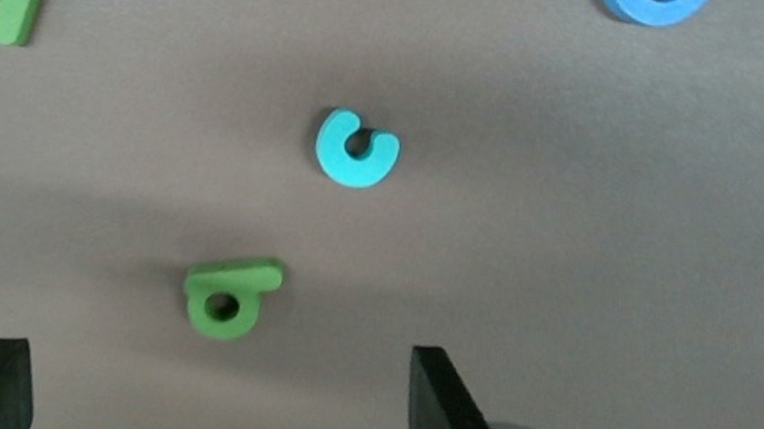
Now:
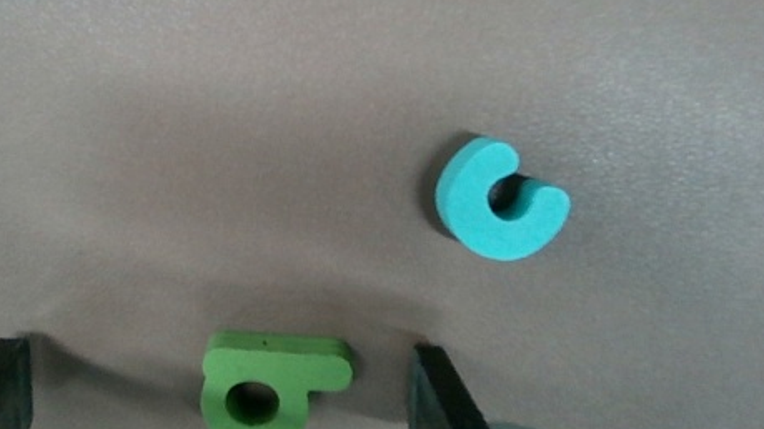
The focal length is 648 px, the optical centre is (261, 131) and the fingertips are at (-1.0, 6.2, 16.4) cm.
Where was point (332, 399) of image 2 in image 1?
[273, 295]
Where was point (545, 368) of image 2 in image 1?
[411, 251]
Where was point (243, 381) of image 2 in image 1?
[213, 293]
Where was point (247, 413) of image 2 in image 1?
[219, 313]
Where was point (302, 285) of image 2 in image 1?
[240, 225]
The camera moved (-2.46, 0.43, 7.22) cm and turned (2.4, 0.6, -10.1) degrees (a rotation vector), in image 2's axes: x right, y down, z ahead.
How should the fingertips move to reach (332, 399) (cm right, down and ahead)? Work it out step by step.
In image 1: (273, 295)
Lens distortion: small
With the camera's turn undone = (273, 295) rotated by (-2.4, -0.6, 10.1) degrees = (235, 323)
Shift in x = 235 - 332 = -97 px
Pixels from centre = 235 - 261 = -26 px
Depth = (focal length * move right - pixels from centre * move ahead) / shift = (648 * (-2.46) - (-26) * 7.22) / (-97) = (-1594.08 - (-187.72)) / (-97) = -1406.36 / (-97) = 14.5 cm
Right of the camera = (x - centre x) * depth / focal length = (332 - 261) * 14.5 / 648 = 1.6 cm
Down from the camera = (y - centre y) * depth / focal length = (399 - 131) * 14.5 / 648 = 6.0 cm
From the fingertips = (right, down, depth) - fingertips = (1.6, 6.0, 14.5) - (-1.0, 6.2, 16.4) = (2.6, -0.2, -1.9) cm
Between the fingers? maybe
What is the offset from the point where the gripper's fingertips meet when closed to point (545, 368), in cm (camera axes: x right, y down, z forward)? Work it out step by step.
In image 1: (411, 251)
Lens distortion: small
With the camera's turn undone = (411, 251) rotated by (-2.4, -0.6, 10.1) degrees = (379, 303)
Shift in x = 379 - 545 = -166 px
Pixels from centre = 379 - 261 = 118 px
Depth = (focal length * move right - pixels from centre * move ahead) / shift = (648 * (-2.46) - 118 * 7.22) / (-166) = (-1594.08 - 851.96) / (-166) = -2446.04 / (-166) = 14.7 cm
Right of the camera = (x - centre x) * depth / focal length = (545 - 261) * 14.7 / 648 = 6.4 cm
Down from the camera = (y - centre y) * depth / focal length = (368 - 131) * 14.7 / 648 = 5.4 cm
From the fingertips = (right, down, depth) - fingertips = (6.4, 5.4, 14.7) - (-1.0, 6.2, 16.4) = (7.4, -0.8, -1.7) cm
Between the fingers? no
